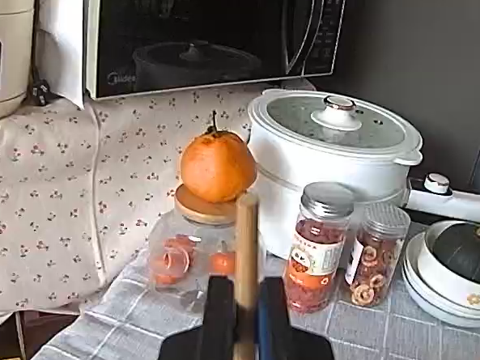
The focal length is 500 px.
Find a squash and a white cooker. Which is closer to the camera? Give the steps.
Squash: at (218, 167), depth ~ 49.1 cm
White cooker: at (304, 137), depth ~ 57.6 cm
Depths: 49.1 < 57.6
Closer: squash
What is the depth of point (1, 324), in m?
0.66
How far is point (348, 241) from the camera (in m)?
0.58
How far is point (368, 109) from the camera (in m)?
0.71
